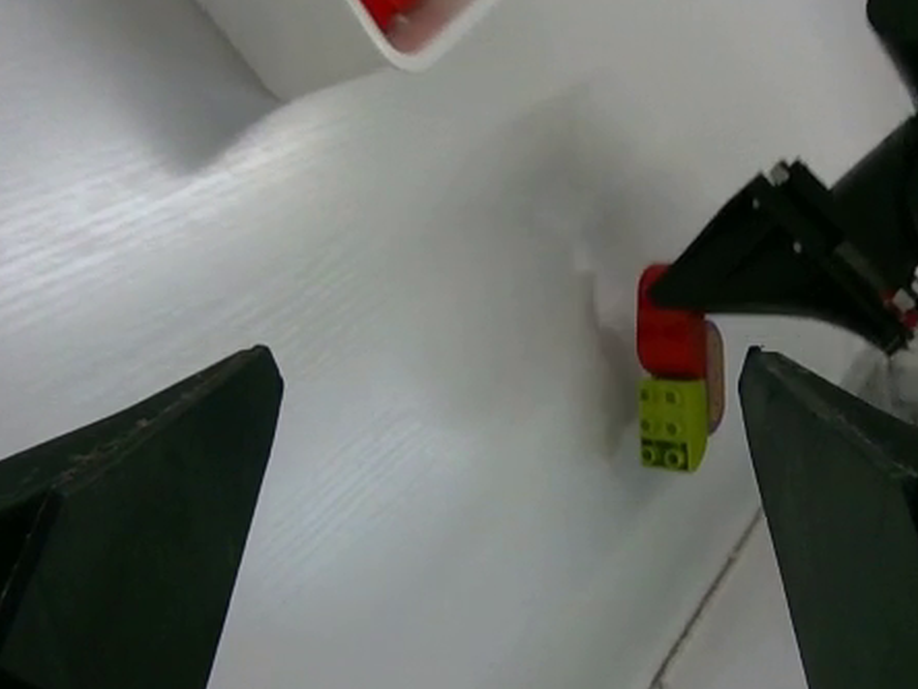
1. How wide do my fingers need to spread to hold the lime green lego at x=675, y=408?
36 millimetres
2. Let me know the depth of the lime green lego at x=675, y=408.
423 millimetres
